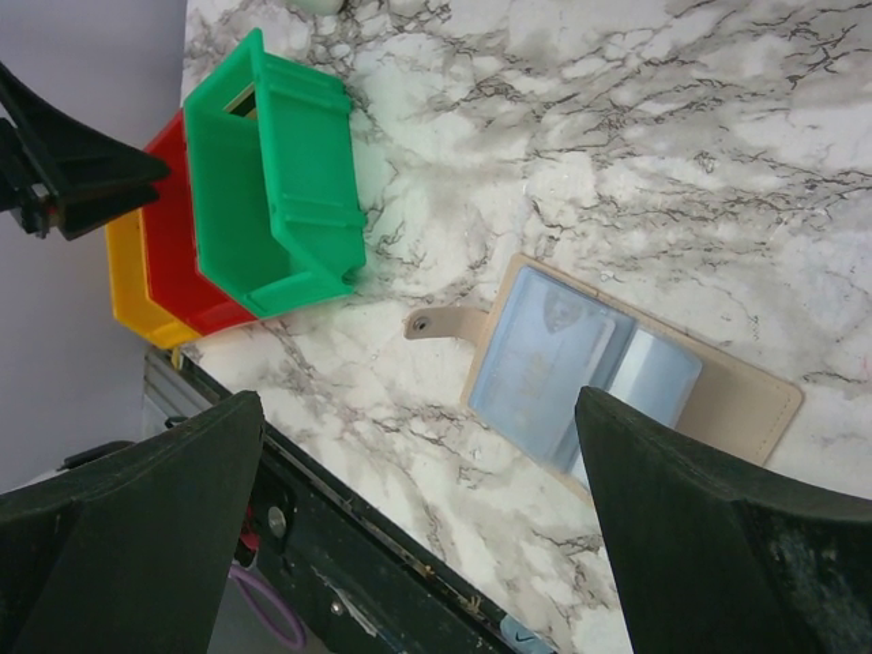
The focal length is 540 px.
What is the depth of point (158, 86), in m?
0.652
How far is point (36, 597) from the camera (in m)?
0.065
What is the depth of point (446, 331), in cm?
33.2
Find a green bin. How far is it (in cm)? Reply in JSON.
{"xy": [279, 218], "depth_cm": 34.4}
